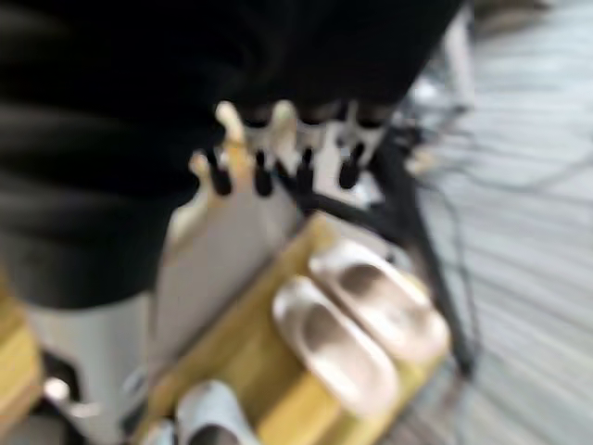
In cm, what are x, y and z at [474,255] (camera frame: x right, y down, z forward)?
(56.5, 5.5, 86.3)

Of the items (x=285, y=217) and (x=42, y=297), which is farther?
(x=285, y=217)

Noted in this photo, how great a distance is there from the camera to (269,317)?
51.2cm

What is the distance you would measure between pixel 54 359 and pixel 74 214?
4.1 centimetres

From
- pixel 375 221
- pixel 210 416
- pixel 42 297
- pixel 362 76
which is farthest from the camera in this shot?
pixel 210 416

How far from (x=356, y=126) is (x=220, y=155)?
66 mm

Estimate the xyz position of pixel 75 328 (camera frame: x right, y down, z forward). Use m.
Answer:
(-0.046, 0.021, 0.066)

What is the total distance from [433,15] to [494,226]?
1.00 metres

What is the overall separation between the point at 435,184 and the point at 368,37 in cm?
113.1

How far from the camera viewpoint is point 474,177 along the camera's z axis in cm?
100.1

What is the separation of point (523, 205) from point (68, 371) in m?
1.11

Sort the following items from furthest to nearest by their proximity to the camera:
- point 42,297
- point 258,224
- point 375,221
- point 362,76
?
point 258,224 → point 375,221 → point 362,76 → point 42,297

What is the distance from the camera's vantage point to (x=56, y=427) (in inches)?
6.72

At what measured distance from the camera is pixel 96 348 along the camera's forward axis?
71 mm

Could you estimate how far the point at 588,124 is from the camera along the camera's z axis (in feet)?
2.94

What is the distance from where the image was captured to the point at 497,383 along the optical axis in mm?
676

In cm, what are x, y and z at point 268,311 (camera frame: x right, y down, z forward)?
(-2.5, 13.2, 51.2)

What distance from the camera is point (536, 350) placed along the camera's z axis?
673mm

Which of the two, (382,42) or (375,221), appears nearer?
(382,42)

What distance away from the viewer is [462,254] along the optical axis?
0.88 m

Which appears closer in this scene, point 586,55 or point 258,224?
point 258,224

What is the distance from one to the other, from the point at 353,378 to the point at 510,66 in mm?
1458

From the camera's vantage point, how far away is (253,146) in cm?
13.9
